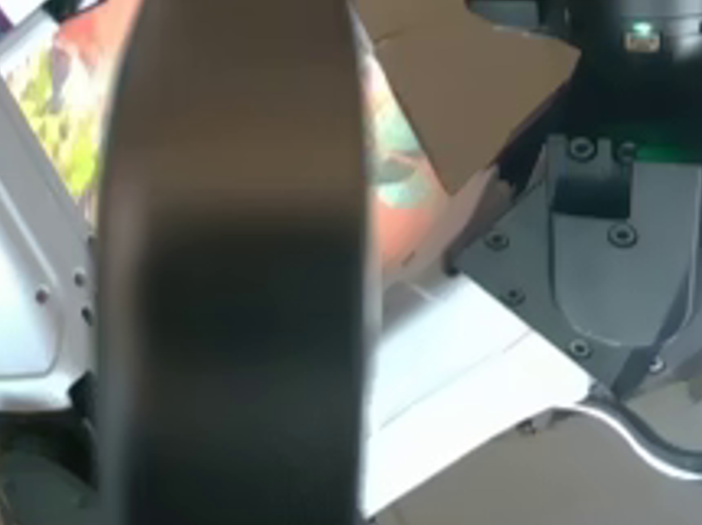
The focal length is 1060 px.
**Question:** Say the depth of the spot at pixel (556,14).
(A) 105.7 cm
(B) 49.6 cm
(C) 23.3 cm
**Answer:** C

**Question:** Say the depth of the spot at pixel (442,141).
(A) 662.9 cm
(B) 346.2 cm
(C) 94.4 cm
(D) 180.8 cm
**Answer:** C

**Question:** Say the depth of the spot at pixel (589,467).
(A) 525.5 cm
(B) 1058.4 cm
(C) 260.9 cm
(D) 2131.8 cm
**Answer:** C

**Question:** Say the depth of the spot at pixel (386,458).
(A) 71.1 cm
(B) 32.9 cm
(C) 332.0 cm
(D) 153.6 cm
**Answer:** B

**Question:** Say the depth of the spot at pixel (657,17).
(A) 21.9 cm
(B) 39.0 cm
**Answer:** A

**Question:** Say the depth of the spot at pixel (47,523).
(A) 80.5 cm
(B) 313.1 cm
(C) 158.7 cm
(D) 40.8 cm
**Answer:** D

